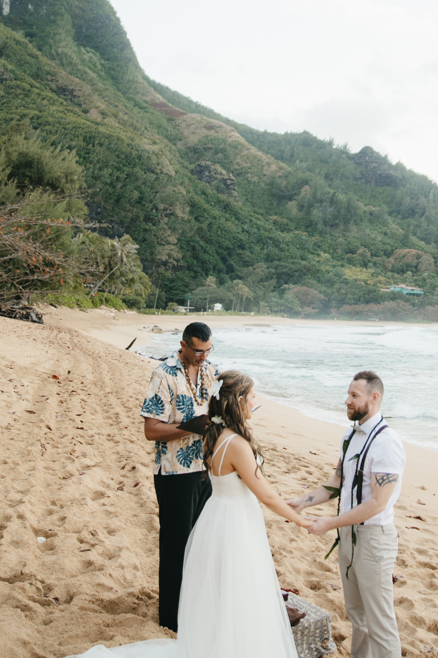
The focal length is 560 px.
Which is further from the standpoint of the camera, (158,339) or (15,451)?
(158,339)

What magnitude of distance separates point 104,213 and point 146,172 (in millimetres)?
10404

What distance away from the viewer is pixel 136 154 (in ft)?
260

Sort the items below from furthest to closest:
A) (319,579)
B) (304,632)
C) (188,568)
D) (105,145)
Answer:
1. (105,145)
2. (319,579)
3. (304,632)
4. (188,568)

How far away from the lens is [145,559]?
14.1 feet

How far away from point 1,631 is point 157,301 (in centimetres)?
6067

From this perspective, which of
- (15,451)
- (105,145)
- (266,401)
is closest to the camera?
(15,451)

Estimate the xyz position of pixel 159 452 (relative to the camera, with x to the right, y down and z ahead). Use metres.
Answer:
(-0.31, 0.65, 3.16)

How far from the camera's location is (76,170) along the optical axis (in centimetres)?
2512

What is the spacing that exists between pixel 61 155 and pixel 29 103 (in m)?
55.0

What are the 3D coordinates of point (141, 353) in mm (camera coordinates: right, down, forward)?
(-2601, 771, 19794)

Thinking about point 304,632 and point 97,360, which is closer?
point 304,632

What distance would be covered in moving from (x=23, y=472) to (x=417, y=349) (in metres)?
29.0

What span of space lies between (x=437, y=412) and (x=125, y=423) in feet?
25.3

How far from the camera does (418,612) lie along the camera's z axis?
3820mm

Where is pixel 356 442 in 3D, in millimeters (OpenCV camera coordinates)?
(675, 545, 2751)

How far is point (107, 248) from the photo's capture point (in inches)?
1684

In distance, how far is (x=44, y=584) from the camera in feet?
12.4

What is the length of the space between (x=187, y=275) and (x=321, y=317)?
19397 mm

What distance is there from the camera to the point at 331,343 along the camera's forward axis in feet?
109

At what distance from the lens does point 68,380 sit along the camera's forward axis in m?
11.0

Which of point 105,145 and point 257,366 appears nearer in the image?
point 257,366

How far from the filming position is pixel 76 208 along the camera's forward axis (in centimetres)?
2593
